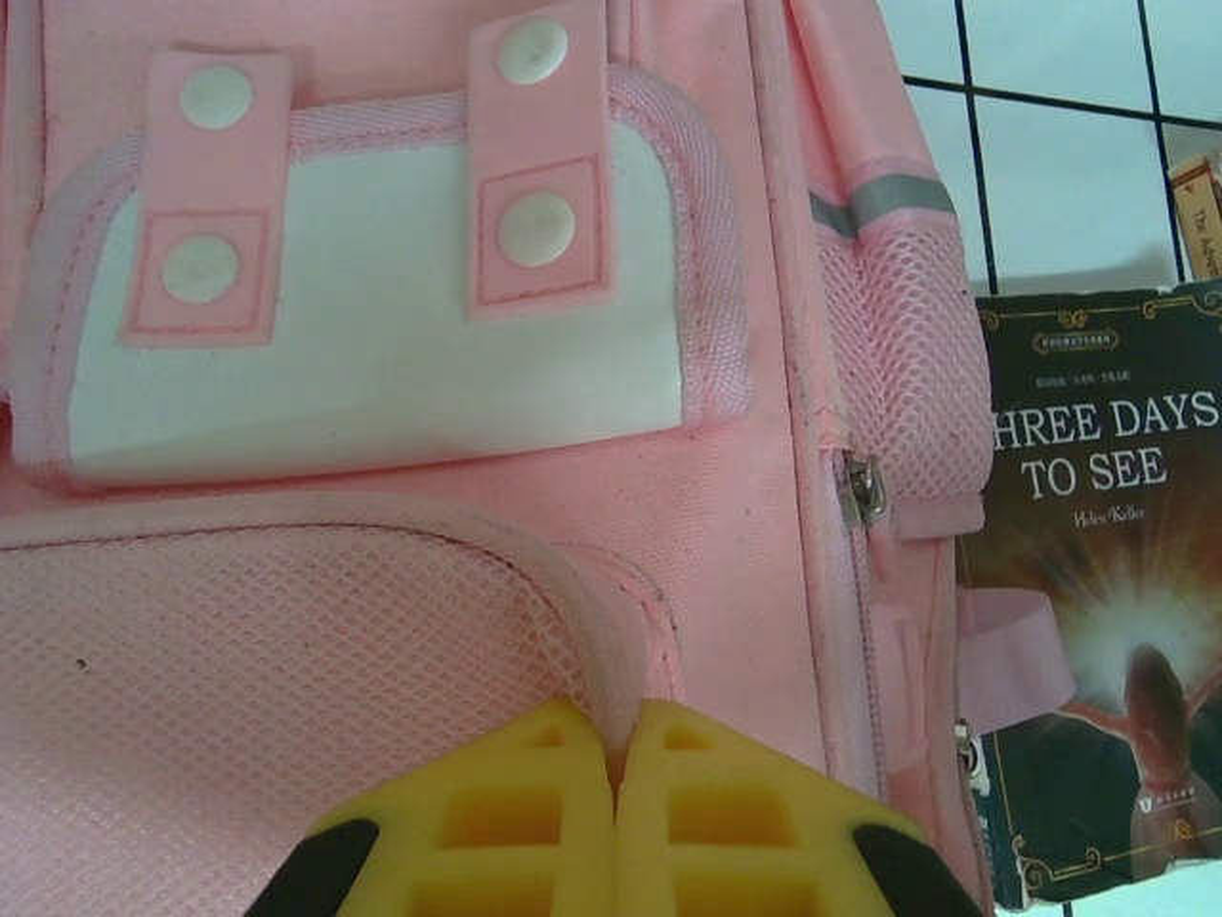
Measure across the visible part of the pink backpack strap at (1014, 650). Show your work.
True size ~ 4.4 cm
Edge pixels: (1010, 589), (1019, 721)
Apparent size = sqrt((1019 - 1010)**2 + (721 - 589)**2) = 132 px
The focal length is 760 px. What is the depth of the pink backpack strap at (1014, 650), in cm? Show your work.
Distance = focal length * true size / apparent size = 760 * 4.4 / 132 = 25.3 cm
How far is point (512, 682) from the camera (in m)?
0.092
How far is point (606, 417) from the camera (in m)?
0.121
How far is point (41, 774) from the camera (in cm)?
9.4
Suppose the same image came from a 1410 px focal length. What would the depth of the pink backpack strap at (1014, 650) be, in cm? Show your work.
Distance = focal length * true size / apparent size = 1410 * 4.4 / 132 = 47.0 cm
